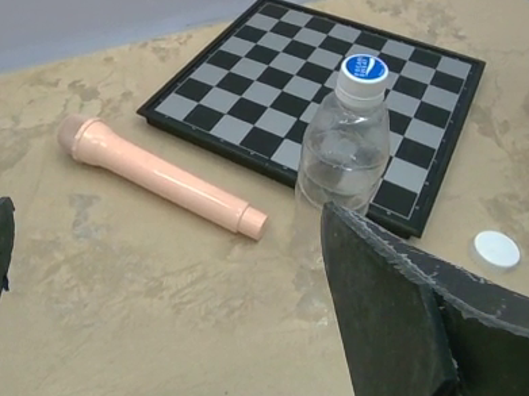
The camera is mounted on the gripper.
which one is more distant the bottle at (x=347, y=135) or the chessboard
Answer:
chessboard
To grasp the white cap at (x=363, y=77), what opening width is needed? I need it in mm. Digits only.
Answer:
29
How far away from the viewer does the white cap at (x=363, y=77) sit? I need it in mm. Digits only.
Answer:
330
